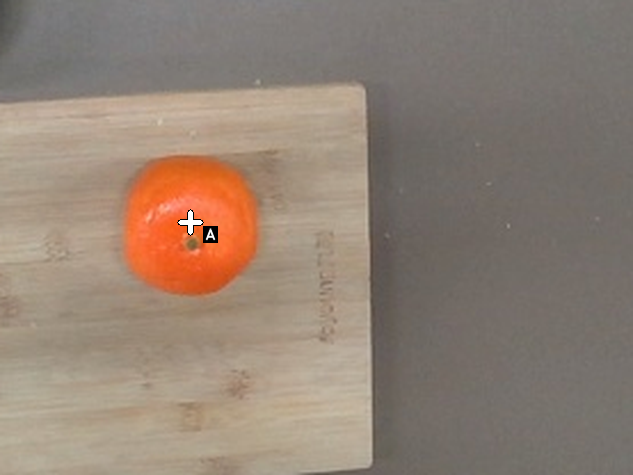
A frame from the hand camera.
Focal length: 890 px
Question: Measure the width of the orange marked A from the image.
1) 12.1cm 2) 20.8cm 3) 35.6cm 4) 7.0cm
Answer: 4

